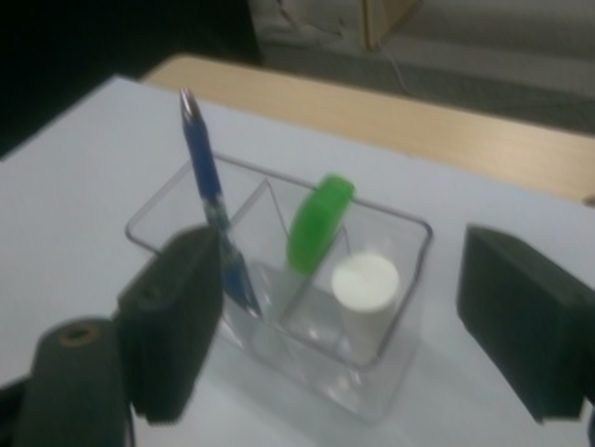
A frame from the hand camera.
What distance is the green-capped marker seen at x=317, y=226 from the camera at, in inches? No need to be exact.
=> Approximately 7 inches
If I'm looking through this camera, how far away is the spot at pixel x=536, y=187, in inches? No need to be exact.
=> Approximately 12 inches
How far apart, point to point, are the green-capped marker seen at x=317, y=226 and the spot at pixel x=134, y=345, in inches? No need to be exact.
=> Approximately 4 inches
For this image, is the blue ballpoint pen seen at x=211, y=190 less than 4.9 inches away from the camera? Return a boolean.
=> False
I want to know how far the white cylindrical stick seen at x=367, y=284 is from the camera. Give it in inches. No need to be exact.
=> Approximately 6 inches
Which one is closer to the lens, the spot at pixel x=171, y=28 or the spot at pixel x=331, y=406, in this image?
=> The spot at pixel x=331, y=406
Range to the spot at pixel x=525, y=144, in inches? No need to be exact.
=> Approximately 14 inches
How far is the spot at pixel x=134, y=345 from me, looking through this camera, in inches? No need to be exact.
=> Approximately 3 inches
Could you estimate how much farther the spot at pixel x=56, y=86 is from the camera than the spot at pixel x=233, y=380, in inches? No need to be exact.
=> Approximately 23 inches
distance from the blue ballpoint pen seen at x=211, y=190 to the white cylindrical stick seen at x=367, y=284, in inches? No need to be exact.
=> Approximately 4 inches
